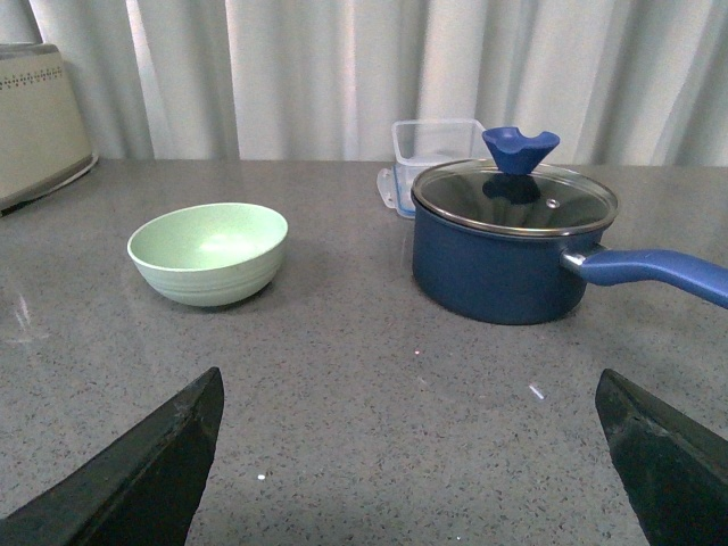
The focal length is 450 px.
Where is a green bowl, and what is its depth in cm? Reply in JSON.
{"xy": [207, 254], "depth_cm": 44.7}
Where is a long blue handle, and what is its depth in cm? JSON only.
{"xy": [648, 274], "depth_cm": 28.2}
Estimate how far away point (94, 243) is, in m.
0.501
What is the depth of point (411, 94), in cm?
72.9
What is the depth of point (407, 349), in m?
0.347
